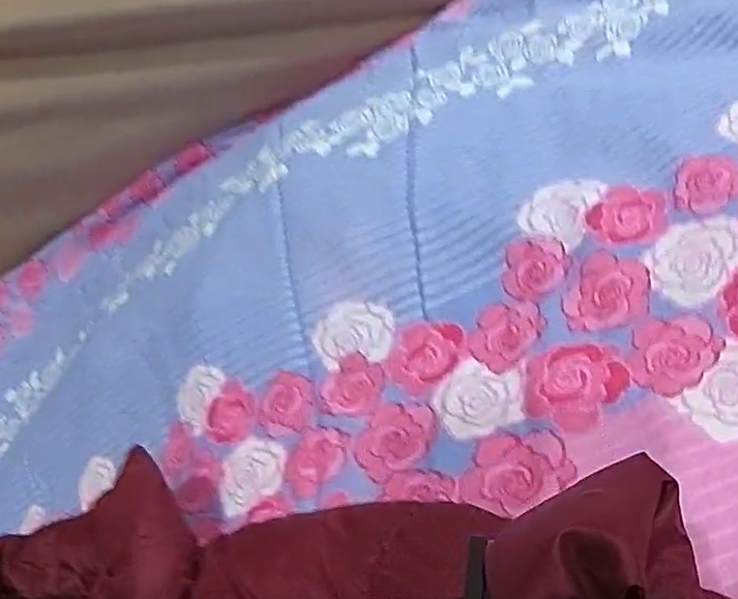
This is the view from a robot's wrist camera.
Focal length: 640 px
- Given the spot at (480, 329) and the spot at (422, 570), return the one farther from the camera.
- the spot at (480, 329)
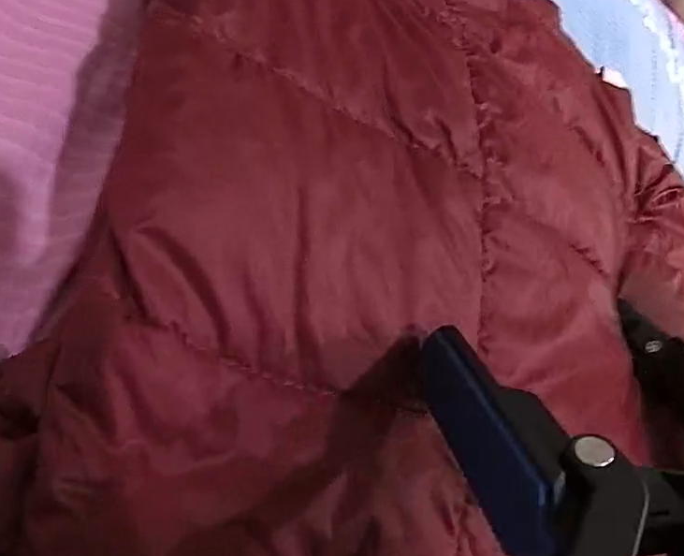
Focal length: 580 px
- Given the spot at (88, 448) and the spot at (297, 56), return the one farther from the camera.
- the spot at (297, 56)
